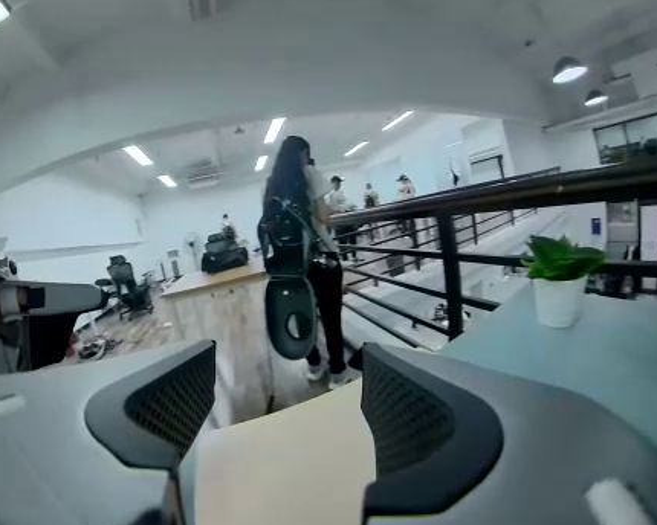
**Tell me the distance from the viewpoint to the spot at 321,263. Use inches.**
44.4 inches

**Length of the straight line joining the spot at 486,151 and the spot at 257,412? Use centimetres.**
553.6 centimetres

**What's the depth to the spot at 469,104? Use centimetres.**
288.1 centimetres

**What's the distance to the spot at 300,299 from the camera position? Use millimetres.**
1249 millimetres

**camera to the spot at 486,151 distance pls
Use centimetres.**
404.9 centimetres

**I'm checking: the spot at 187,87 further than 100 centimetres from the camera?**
Yes

